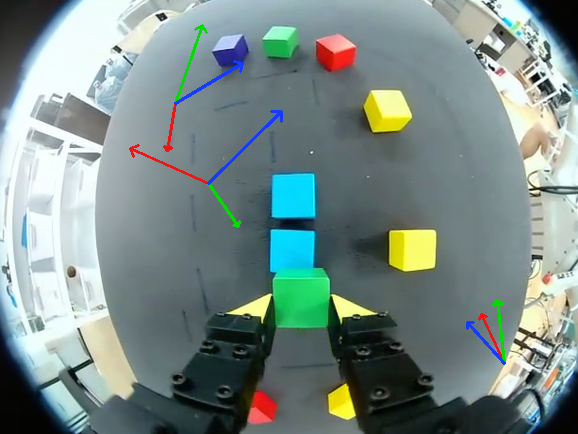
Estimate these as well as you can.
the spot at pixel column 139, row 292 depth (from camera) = 18.1 cm.
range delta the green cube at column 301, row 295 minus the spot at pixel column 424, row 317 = -4.7 cm.
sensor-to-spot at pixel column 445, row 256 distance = 14.4 cm.
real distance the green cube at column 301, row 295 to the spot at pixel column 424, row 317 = 14.6 cm.
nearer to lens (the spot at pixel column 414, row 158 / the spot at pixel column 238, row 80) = The spot at pixel column 414, row 158.
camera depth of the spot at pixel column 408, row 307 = 14.6 cm.
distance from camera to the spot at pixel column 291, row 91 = 17.2 cm.
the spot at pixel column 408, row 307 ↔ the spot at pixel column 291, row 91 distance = 23.9 cm.
